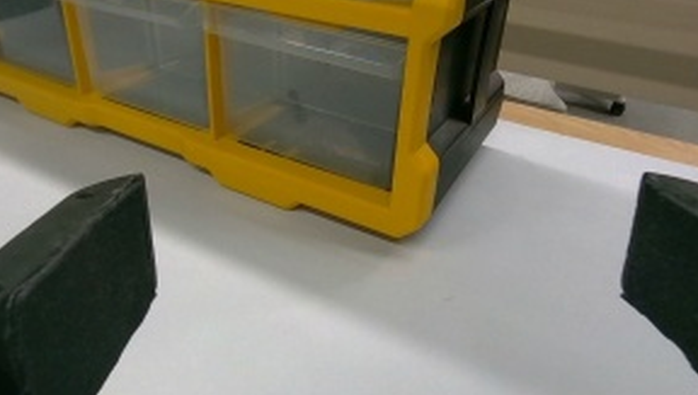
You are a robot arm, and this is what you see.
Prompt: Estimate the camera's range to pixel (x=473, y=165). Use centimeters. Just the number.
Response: 35.0

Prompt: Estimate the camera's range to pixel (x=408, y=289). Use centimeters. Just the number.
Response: 24.8

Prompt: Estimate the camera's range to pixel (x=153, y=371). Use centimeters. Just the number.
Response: 20.3

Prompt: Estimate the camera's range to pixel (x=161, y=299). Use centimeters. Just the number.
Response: 23.5

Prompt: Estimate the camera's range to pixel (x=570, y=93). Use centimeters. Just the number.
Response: 191.7

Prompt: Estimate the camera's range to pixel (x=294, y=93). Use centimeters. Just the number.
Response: 27.7

